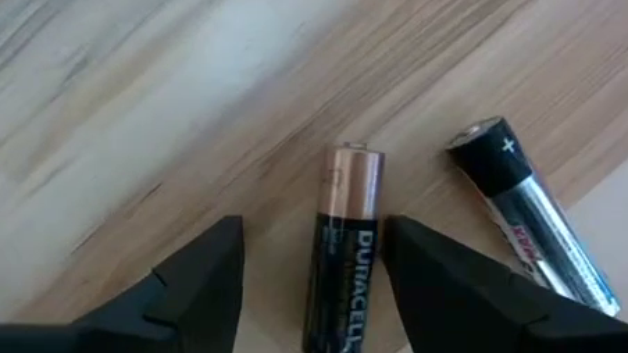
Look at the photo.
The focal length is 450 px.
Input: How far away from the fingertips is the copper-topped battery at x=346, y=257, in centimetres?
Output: 1.5 centimetres.
